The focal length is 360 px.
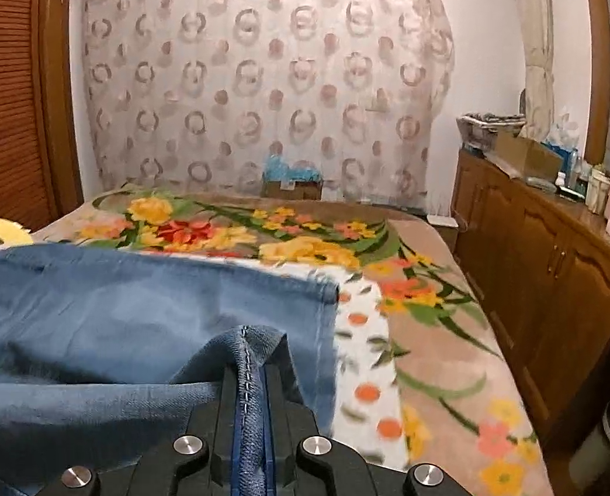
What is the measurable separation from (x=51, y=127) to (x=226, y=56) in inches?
42.58

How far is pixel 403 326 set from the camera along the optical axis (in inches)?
29.52

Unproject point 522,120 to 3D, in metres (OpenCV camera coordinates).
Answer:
(1.214, -0.719, 1.663)

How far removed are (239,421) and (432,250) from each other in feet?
3.851

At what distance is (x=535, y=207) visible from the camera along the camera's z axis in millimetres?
1252

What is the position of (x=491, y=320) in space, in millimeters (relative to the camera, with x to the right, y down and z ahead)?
(875, 309, 1513)

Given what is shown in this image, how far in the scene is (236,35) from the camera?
1826 mm

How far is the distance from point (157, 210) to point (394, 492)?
1358 millimetres

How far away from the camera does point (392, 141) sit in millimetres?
2021

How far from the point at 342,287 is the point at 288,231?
2.845 feet

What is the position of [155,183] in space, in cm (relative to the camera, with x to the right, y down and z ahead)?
(-94.7, -43.2, 218.1)

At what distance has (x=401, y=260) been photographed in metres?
1.063

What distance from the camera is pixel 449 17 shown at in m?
1.718

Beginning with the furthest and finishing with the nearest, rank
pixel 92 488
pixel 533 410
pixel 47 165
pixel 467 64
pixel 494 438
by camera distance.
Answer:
pixel 467 64 > pixel 47 165 > pixel 533 410 > pixel 494 438 > pixel 92 488

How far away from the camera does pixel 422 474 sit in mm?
66

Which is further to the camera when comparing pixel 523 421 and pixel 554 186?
pixel 554 186

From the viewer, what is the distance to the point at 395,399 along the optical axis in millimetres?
214

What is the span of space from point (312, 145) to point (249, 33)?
76.9cm

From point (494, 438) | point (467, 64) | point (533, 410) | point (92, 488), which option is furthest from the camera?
point (467, 64)

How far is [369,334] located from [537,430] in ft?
3.693

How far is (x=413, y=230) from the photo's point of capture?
1340 millimetres

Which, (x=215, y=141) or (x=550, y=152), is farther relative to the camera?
(x=215, y=141)

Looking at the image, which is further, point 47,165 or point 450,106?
point 450,106
